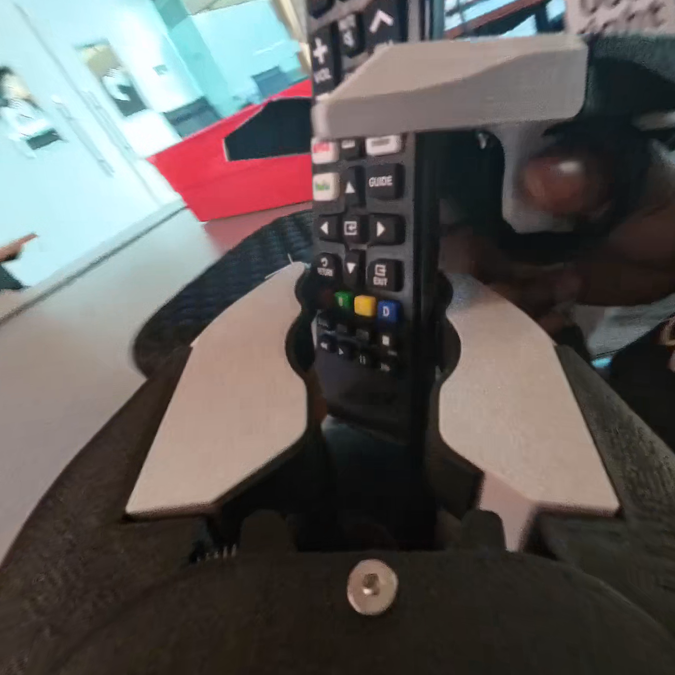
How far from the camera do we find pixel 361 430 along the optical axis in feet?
0.408

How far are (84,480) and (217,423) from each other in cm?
2.1

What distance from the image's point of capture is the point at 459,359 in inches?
3.45

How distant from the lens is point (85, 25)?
4.486 meters

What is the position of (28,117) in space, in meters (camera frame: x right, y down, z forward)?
(-2.974, -2.184, 4.210)

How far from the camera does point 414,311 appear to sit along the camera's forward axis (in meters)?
0.103

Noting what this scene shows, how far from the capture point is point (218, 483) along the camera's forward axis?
69 mm

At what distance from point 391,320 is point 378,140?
44 mm

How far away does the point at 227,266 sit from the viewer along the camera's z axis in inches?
12.12

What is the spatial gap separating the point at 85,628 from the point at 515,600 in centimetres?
5.0

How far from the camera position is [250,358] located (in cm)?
9.2

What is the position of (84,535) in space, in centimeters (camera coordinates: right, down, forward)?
(-3.4, 2.7, 6.5)

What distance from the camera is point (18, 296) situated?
0.714m

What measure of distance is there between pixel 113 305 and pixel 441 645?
1.487 ft

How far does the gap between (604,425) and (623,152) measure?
77 mm

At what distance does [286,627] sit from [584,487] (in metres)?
0.046

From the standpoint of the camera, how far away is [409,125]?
0.236ft

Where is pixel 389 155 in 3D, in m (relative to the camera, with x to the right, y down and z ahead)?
(0.013, -0.044, 0.095)
